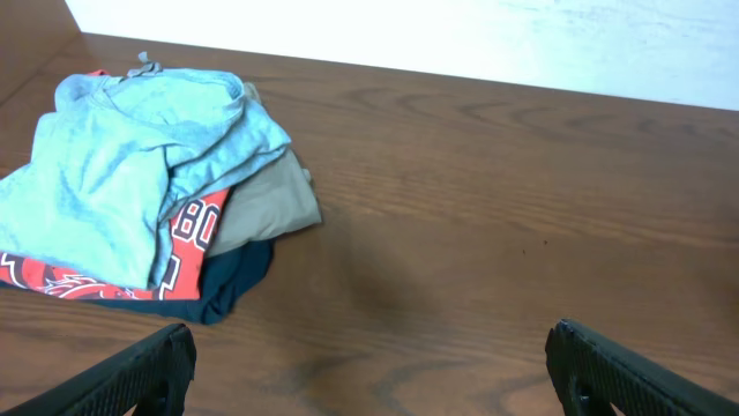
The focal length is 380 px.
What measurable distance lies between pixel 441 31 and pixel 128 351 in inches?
26.96

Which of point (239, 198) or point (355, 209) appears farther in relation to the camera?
point (355, 209)

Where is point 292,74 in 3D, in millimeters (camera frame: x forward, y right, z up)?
(679, -145, 243)

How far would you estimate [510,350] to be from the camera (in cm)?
40.7

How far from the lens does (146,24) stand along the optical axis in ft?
2.238

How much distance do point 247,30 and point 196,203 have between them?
0.452 metres

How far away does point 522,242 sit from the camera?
19.57 inches

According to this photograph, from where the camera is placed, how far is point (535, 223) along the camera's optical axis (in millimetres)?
517

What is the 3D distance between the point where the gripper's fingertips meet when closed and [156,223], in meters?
0.300

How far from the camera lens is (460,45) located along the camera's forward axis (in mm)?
662

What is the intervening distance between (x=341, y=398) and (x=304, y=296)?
11.4 centimetres

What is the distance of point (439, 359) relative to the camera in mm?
394

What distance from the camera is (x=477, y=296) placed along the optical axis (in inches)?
17.41

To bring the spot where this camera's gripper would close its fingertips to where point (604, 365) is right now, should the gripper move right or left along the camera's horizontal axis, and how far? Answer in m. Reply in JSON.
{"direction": "right", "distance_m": 0.047}

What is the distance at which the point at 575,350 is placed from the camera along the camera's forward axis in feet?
0.274

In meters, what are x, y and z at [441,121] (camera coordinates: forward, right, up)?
(0.628, 0.116, 0.145)

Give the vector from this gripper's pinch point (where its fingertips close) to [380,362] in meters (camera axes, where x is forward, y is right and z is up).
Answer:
(0.292, 0.009, -0.125)

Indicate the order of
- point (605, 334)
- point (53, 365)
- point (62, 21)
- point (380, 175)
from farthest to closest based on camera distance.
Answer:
point (62, 21) → point (380, 175) → point (605, 334) → point (53, 365)

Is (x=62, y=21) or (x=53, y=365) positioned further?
(x=62, y=21)

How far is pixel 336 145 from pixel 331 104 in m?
0.099

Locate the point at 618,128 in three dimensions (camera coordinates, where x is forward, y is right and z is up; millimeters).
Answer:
(662, 438, 142)

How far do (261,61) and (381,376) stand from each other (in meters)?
0.587

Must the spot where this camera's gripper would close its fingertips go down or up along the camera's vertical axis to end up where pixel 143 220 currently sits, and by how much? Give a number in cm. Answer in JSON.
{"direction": "up", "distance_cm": 2.4}

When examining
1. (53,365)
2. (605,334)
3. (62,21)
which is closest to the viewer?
(53,365)

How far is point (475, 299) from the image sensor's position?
439 mm

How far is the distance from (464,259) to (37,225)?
0.426 meters

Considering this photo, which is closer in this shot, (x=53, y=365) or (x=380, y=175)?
(x=53, y=365)
